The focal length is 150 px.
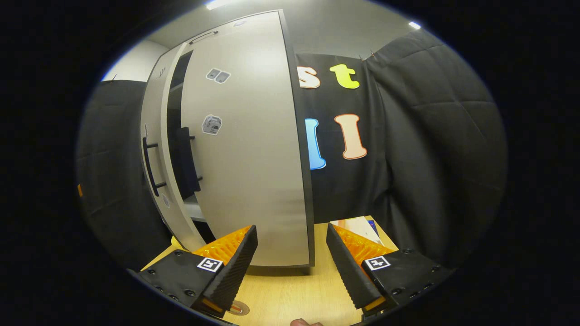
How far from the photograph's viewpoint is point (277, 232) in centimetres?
30.6

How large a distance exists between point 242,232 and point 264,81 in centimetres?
28.1

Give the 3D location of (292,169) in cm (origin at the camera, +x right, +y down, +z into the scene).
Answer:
(0.1, 0.5, 27.3)

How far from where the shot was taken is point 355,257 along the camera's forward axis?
0.077m

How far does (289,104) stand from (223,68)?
0.595ft

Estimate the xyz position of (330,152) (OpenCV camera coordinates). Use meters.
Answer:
(0.226, -0.094, 0.813)

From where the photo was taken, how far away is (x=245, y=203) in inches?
11.19

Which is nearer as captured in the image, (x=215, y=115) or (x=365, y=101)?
(x=215, y=115)

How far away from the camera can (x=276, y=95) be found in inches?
9.41

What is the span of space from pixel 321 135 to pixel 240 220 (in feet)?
2.229

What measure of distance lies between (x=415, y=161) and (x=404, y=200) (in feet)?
0.895

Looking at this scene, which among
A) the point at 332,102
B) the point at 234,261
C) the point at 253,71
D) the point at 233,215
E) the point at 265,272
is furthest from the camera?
the point at 332,102

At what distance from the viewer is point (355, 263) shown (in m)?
0.067

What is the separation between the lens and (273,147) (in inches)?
10.31

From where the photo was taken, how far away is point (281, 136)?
258 mm

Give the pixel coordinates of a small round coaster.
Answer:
(238, 309)

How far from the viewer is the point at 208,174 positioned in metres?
0.265

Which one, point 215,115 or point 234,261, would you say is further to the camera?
point 215,115
